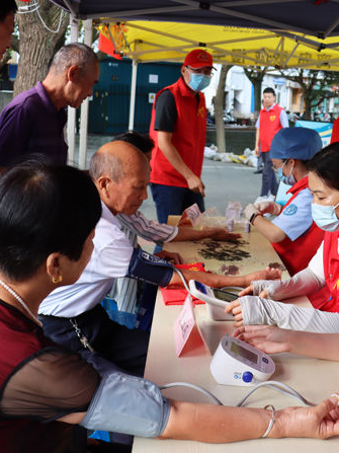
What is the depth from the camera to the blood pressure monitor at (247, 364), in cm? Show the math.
Edges: (214, 352), (268, 380)
Physical size across the line of sight ≈ 17.0 cm
Size in the image = √((268 - 214)² + (380 - 352)²) = 61 px
Focal length ≈ 520 px
Distance from the camera = focal length · physical size / size in the image = 520 · 17.0 / 61 = 144.9 cm
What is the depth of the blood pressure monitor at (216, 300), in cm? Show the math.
Edges: (188, 283), (237, 298)
Physical size across the line of sight ≈ 19.0 cm
Size in the image = √((237 - 188)² + (298 - 283)²) = 51 px
Distance from the camera = focal length · physical size / size in the image = 520 · 19.0 / 51 = 193.7 cm
